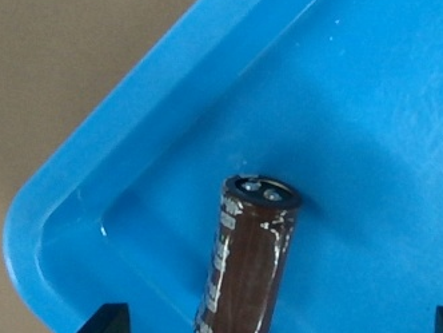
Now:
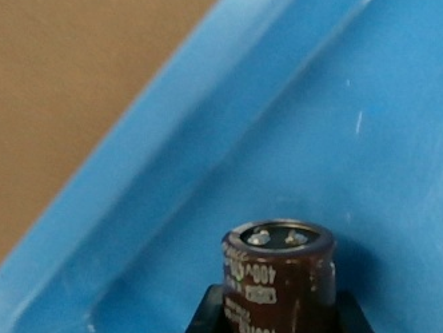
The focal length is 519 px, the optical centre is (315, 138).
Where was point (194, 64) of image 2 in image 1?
[207, 18]
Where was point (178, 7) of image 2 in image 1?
out of view
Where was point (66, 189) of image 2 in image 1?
[93, 114]
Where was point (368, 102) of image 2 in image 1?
[347, 55]
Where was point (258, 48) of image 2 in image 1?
[260, 8]
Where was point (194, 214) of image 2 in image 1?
[194, 140]
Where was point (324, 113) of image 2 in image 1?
[310, 62]
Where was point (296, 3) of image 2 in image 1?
out of view
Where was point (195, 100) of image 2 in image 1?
[207, 48]
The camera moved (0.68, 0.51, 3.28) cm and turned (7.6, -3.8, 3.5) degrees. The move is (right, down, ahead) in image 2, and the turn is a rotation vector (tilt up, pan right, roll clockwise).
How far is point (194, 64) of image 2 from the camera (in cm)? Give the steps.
Match in image 1: (207, 18)
Lens distortion: small
With the camera's turn undone = (207, 18) rotated by (-7.6, 3.8, -3.5) degrees = (240, 95)
Disparity in x = 240 - 194 = 46 px
Pixels from centre = 240 - 315 = -75 px
Depth = (focal length · move right - pixels from centre · move ahead) / disparity = (519 · 0.68 - (-75) · 3.28) / 46 = (352.92 - (-246)) / 46 = 598.92 / 46 = 13.0 cm
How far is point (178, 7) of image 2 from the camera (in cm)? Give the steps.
Match in image 1: out of view, so can't triangulate
Depth by eye ≈ 16.4 cm
